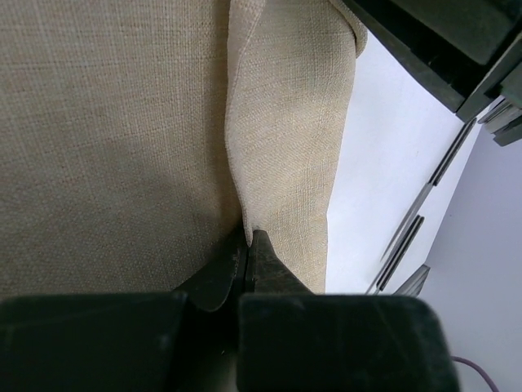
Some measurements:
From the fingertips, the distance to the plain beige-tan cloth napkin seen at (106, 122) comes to 81 mm.
